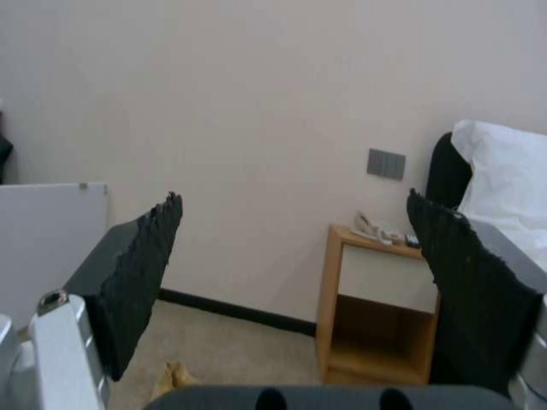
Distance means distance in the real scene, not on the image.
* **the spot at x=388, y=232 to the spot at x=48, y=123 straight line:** 5.5 feet
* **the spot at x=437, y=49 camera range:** 4.2 feet
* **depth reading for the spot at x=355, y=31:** 4.2 feet
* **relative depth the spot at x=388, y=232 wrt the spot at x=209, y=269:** -1.0 feet
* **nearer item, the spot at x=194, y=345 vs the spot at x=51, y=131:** The spot at x=194, y=345
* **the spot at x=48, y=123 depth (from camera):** 4.6 feet
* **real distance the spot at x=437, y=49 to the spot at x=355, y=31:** 1.2 feet
